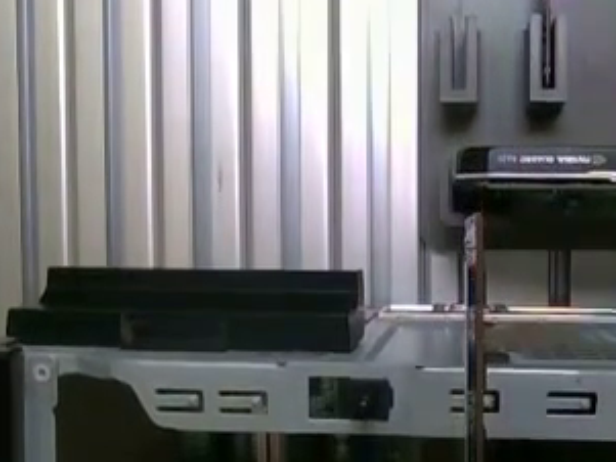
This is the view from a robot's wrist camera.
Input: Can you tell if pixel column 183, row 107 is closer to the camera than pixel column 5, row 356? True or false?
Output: False
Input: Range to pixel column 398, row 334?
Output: 25.3 centimeters
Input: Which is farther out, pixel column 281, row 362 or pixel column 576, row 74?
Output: Pixel column 576, row 74
